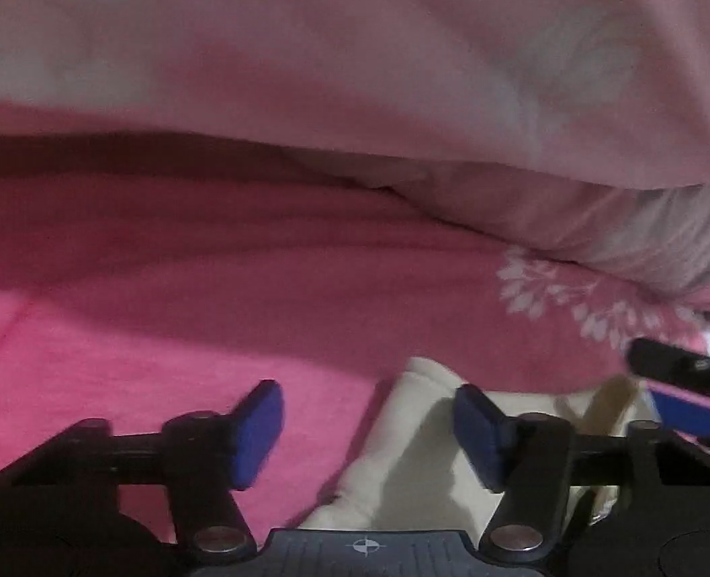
| the bulky pale pink quilt near x=366, y=21 distance from pixel x=302, y=275 | 12.5 cm |
| the bright pink blanket near x=97, y=318 distance from pixel x=528, y=242 | 24.2 cm |
| pixel x=627, y=140 distance from pixel x=76, y=18 | 18.0 cm |
